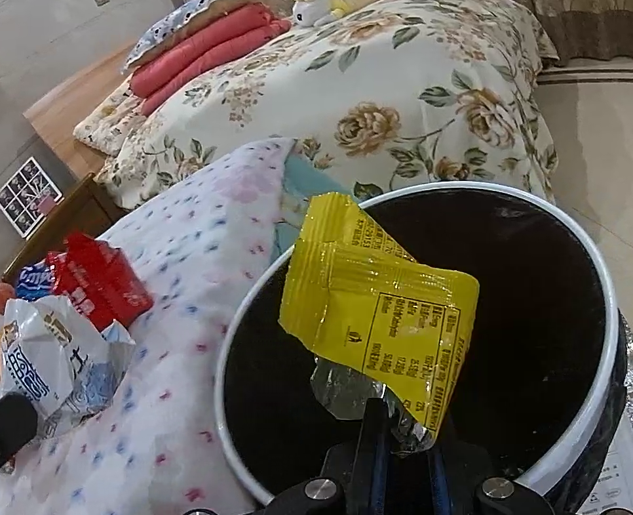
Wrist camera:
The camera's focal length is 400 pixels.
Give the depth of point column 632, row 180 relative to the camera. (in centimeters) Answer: Approx. 76.8 cm.
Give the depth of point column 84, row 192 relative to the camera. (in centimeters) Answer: Approx. 136.0 cm.
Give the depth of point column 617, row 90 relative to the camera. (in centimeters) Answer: Approx. 111.0 cm.
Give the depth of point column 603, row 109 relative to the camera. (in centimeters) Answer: Approx. 105.2 cm.
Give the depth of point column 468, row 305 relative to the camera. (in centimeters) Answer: Approx. 9.5 cm.
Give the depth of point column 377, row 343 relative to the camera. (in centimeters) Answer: Approx. 9.2 cm.
